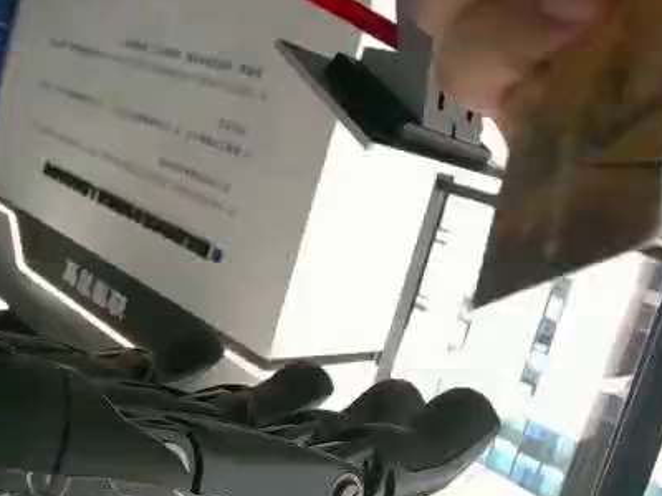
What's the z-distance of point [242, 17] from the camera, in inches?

139.9

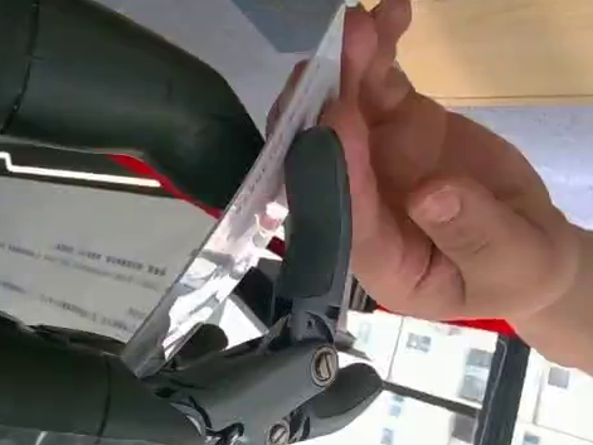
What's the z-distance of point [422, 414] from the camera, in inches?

134.3

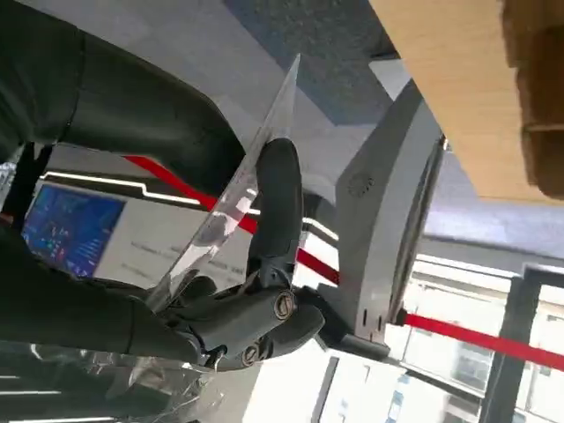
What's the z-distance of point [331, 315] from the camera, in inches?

46.2

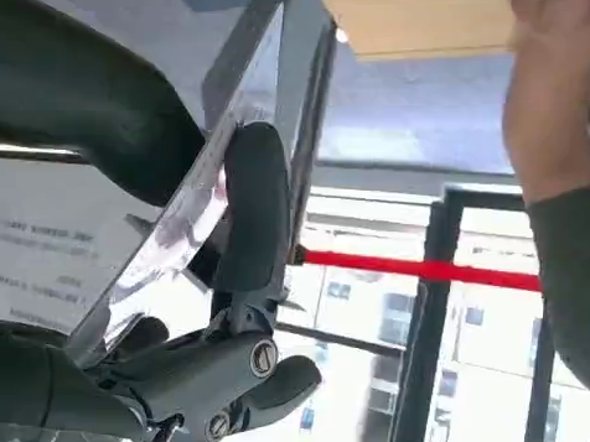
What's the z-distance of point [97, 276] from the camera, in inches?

127.0

